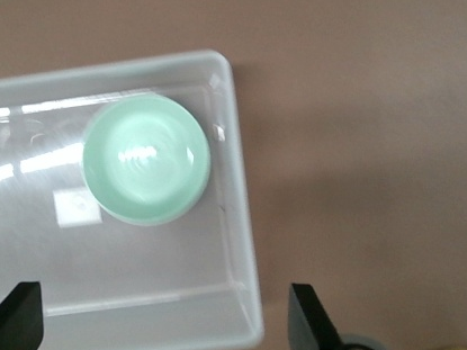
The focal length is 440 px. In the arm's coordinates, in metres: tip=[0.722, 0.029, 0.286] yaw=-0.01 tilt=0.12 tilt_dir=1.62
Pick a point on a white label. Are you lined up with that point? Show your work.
White label: pixel (77, 206)
Going straight down, the gripper lands at: (185, 215)
Error right in the image ≈ -0.110 m
Error up in the image ≈ 0.011 m
Image right, in the arm's axes = (cos(yaw), sin(yaw)) = (cos(-0.01), sin(-0.01)) = (1.000, -0.010)
Image up, in the arm's axes = (-sin(yaw), cos(yaw)) = (0.010, 1.000)
Move = error right × image right + error up × image up = -0.110 × (1.000, -0.010) + 0.011 × (0.010, 1.000) = (-0.110, 0.012) m
New position = tip + move = (0.722, 0.029) + (-0.110, 0.012) = (0.612, 0.041) m
Distance to move = √((-0.110)² + 0.012²) = 0.111 m
Lined up (within 0.02 m)? 0.111 ≥ 0.02, so no
